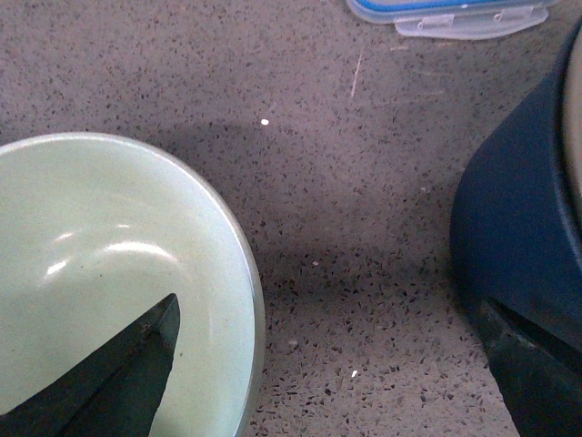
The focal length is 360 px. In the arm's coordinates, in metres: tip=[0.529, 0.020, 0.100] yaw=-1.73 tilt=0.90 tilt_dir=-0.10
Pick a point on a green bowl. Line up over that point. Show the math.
Green bowl: pixel (101, 274)
Where the gripper would land: (318, 325)
Error right in the image ≈ -0.092 m
Error up in the image ≈ 0.020 m
Image right, in the arm's axes = (cos(yaw), sin(yaw)) = (cos(-1.73), sin(-1.73)) = (-0.159, -0.987)
Image up, in the arm's axes = (-sin(yaw), cos(yaw)) = (0.987, -0.159)
Move = error right × image right + error up × image up = -0.092 × (-0.159, -0.987) + 0.020 × (0.987, -0.159) = (0.034, 0.088) m
Goal = tip + move = (0.529, 0.020) + (0.034, 0.088) = (0.563, 0.108) m
Length of the move = √(0.034² + 0.088²) = 0.094 m
Lined up before the move (within 0.02 m)? 0.094 ≥ 0.02, so no
